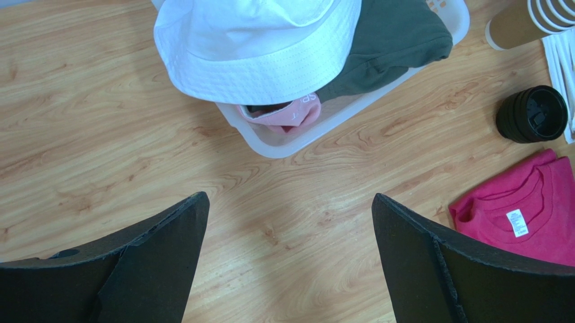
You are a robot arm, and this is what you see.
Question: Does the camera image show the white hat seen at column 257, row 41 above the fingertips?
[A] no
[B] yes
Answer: B

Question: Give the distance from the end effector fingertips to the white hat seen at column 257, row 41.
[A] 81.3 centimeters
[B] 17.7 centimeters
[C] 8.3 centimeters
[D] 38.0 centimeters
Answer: B

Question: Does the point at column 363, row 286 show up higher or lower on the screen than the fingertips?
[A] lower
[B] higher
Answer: A

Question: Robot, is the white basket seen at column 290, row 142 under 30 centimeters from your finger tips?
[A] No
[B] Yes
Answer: B

